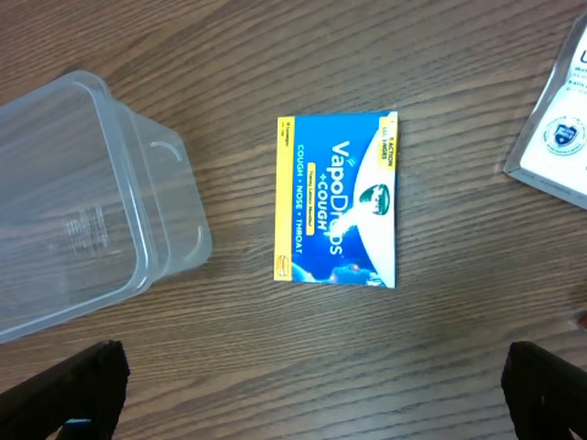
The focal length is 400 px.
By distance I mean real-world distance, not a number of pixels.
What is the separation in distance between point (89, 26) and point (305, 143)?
23.4 cm

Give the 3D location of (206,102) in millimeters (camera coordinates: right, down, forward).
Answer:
(-69, -93, 316)

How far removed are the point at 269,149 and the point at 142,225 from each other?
118 mm

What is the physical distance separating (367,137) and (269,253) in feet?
0.369

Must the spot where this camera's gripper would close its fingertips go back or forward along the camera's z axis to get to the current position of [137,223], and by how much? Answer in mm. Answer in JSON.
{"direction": "forward", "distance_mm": 124}

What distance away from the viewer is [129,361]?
33.4 cm

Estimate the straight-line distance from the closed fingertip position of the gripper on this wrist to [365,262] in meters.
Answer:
0.164

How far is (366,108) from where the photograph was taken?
280 mm

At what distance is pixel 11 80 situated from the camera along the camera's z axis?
1.221 ft

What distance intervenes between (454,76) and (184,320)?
27.1cm

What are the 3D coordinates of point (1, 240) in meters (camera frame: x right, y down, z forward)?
(-0.268, 0.019, 0.373)

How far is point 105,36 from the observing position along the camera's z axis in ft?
1.125

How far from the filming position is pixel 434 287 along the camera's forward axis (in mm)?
267

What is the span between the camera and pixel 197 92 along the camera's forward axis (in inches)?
12.52

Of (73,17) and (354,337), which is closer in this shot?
(354,337)

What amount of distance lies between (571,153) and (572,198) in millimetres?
32

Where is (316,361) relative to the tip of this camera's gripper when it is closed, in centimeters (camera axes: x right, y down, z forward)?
(1.3, 6.9, 19.5)

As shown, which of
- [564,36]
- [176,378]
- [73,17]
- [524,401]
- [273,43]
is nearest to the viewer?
[524,401]

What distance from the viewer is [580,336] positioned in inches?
9.51

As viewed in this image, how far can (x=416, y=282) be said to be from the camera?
0.886ft

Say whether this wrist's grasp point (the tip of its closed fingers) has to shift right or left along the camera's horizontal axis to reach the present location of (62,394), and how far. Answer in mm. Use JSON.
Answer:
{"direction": "left", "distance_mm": 46}

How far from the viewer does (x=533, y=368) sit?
8.0 centimetres

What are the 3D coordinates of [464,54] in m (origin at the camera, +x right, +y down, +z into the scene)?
(0.115, -0.112, 0.262)

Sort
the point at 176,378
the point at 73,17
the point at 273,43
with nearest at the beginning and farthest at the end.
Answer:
1. the point at 273,43
2. the point at 176,378
3. the point at 73,17

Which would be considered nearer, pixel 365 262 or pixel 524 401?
pixel 524 401

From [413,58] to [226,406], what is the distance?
0.962 feet

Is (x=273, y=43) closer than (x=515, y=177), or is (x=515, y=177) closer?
(x=515, y=177)
